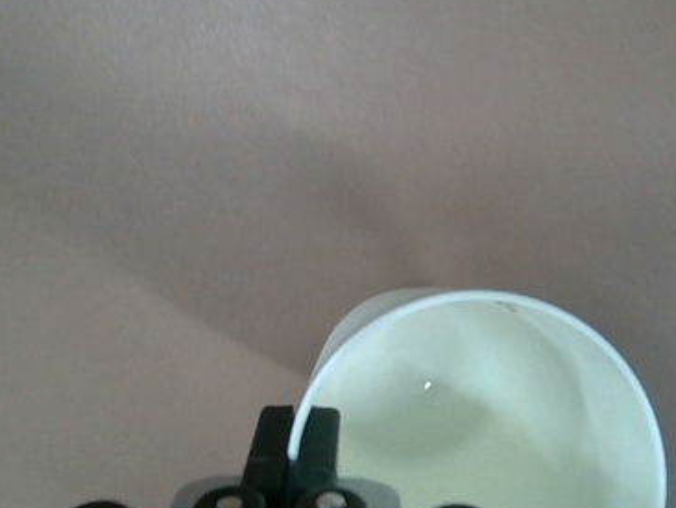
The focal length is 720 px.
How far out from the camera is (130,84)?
24.6 cm

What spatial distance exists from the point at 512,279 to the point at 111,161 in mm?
146

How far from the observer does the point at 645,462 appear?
0.152 meters

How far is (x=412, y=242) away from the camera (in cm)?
24.6

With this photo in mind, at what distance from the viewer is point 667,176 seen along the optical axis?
0.767 ft

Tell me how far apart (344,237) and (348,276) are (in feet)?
0.045

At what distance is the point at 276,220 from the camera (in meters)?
0.250

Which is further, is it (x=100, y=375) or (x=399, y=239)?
(x=100, y=375)

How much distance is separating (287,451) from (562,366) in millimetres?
78

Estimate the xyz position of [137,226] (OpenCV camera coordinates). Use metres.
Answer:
(-0.071, -0.010, 0.255)

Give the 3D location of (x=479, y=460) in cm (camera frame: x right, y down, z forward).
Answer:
(4.0, 5.8, 20.5)

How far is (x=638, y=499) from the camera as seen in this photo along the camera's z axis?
0.153m

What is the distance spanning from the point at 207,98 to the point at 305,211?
0.169ft

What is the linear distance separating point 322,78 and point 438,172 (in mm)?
51

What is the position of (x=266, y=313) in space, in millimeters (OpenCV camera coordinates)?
(-25, 21, 256)

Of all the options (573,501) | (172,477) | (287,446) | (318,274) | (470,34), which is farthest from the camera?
(172,477)

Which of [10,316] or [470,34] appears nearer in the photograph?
[470,34]

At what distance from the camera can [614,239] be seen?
0.239m

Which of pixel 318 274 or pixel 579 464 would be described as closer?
pixel 579 464

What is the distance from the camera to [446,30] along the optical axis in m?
0.232

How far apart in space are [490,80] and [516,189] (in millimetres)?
37

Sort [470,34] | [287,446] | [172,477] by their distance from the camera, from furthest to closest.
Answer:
1. [172,477]
2. [470,34]
3. [287,446]

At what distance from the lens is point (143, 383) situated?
0.872 feet
